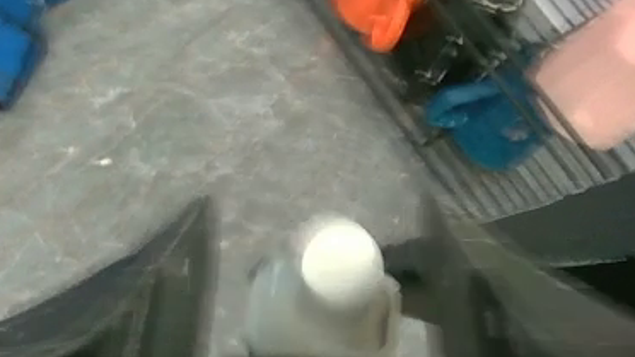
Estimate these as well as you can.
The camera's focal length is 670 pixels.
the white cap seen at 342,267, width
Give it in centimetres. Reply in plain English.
The width across the white cap seen at 342,267 works out to 1.5 cm.
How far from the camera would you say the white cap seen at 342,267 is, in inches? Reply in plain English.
The depth of the white cap seen at 342,267 is 4.7 in.
